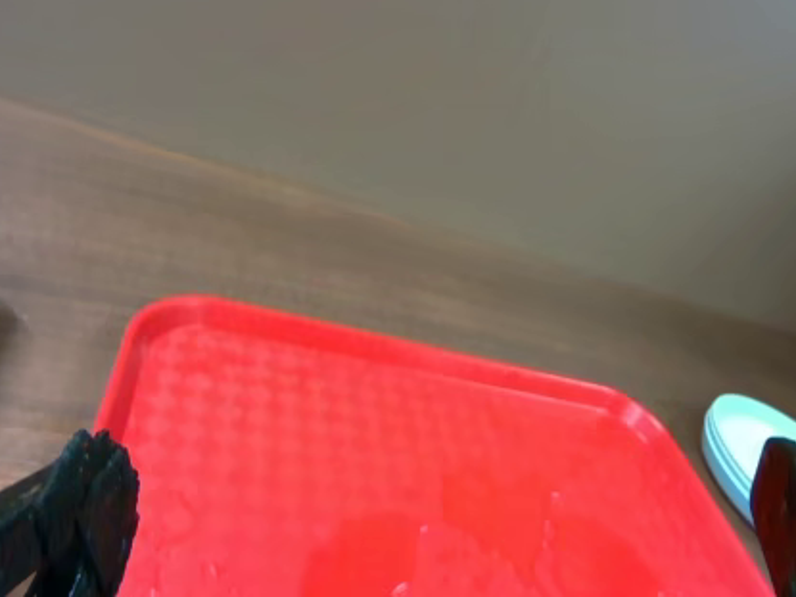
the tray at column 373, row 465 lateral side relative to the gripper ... Left.
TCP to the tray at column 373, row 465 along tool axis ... 19.7 centimeters.
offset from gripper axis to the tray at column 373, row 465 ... 4.1 centimeters to the left / 19.5 centimeters down.
